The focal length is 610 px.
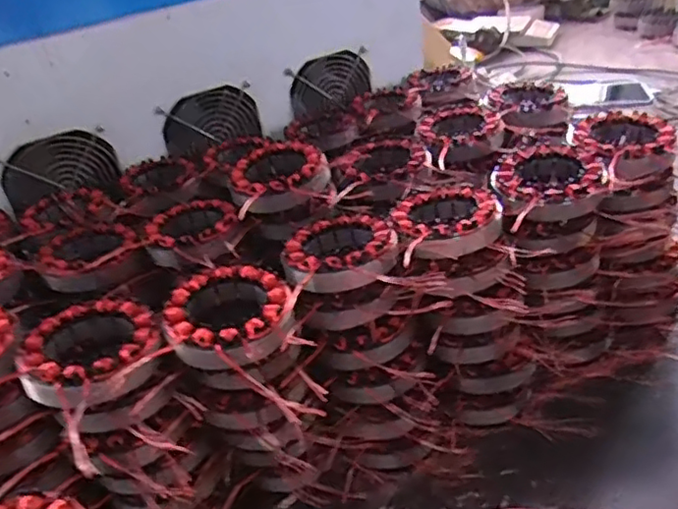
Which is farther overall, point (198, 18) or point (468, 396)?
point (198, 18)

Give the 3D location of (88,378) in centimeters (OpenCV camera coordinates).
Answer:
(-15.1, 7.5, 36.8)

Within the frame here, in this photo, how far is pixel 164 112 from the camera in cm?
67.3

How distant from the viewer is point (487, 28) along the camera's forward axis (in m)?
1.472

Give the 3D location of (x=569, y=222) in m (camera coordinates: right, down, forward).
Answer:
(0.184, -0.026, 0.489)

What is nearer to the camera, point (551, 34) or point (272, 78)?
point (272, 78)

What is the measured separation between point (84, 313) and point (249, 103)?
0.371 m

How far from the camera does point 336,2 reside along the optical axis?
72.4cm

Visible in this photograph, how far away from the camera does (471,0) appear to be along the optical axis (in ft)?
5.608

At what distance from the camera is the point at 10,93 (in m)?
0.586

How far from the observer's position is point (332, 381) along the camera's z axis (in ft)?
1.552

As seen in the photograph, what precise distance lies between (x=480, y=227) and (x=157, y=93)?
15.58 inches

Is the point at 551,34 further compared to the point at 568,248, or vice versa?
the point at 551,34

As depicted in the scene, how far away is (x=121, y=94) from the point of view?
25.18 inches

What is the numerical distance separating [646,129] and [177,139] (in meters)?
0.479

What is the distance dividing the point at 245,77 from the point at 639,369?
0.511 metres

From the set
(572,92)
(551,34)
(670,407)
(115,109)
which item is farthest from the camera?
(551,34)

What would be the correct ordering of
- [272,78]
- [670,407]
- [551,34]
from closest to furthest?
[670,407], [272,78], [551,34]

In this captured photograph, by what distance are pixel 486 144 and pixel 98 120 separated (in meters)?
0.400

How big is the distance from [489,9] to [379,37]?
111.5 cm

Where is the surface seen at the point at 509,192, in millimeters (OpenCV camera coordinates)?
(139, -51, 498)

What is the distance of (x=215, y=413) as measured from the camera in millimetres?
426

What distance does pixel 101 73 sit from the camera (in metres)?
0.621
